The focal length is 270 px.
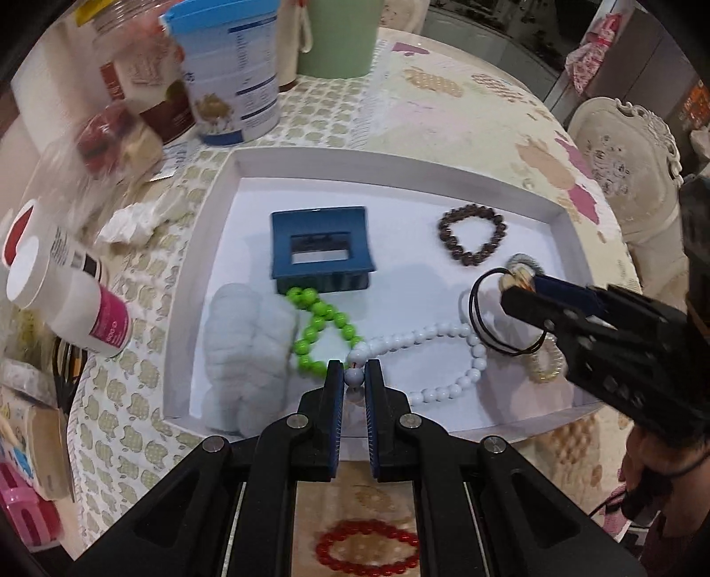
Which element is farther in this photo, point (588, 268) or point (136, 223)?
point (588, 268)

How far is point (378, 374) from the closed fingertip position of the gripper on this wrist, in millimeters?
27

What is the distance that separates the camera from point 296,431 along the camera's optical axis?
7.1 centimetres

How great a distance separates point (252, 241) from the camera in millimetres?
193

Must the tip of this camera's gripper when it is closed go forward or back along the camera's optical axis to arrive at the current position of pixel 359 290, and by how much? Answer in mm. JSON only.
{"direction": "forward", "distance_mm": 57}

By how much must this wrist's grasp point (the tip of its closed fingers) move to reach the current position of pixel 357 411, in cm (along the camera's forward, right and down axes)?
(2.5, 0.2, 3.4)

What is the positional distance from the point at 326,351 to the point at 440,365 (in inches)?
3.05

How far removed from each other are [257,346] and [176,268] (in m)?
0.111

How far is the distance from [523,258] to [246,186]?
255mm

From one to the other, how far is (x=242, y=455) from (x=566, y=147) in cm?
64.0

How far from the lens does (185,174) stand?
0.213m

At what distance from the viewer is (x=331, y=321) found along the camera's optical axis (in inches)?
6.97

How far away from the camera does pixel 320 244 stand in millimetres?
183

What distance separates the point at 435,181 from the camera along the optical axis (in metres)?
0.219

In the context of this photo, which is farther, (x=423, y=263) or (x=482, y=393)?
(x=423, y=263)

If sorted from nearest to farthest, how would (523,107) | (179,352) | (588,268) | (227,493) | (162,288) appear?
(227,493) → (179,352) → (162,288) → (588,268) → (523,107)

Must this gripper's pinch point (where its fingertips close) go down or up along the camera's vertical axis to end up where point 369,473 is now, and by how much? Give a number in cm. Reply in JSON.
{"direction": "down", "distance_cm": 7.7}

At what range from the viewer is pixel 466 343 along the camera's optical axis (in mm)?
183

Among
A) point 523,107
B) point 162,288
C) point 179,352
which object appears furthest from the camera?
point 523,107

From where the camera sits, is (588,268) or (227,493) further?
(588,268)

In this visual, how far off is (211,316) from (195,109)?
0.222 m

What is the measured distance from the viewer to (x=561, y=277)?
22.3 cm

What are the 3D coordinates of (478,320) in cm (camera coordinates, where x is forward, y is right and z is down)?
(18.8, 9.2, 1.7)

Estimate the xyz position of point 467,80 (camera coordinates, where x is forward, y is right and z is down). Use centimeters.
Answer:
(38.3, 22.7, -43.7)

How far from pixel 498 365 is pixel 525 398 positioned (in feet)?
0.131

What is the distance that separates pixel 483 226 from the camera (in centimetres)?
22.6

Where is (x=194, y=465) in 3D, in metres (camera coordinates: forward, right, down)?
(0.052, -0.042, 0.044)
